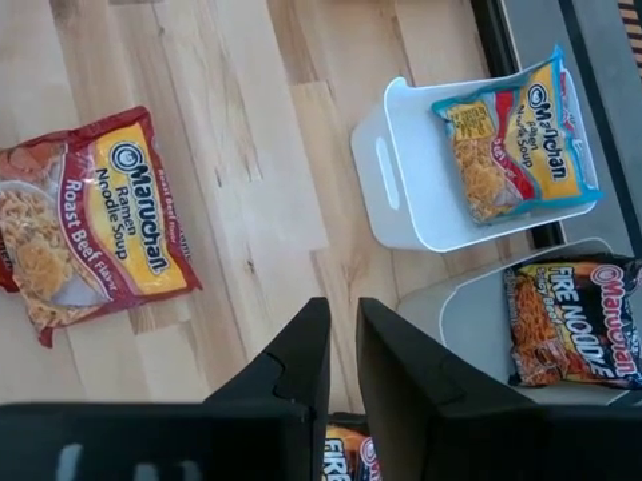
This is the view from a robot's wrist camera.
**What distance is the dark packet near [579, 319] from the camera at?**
381 millimetres

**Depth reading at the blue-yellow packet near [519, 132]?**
389 millimetres

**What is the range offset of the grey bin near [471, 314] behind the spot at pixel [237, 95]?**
56 millimetres

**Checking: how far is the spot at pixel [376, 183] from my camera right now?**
372 millimetres

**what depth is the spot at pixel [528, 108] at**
386 millimetres

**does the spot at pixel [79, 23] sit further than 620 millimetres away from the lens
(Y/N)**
N

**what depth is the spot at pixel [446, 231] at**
425 millimetres

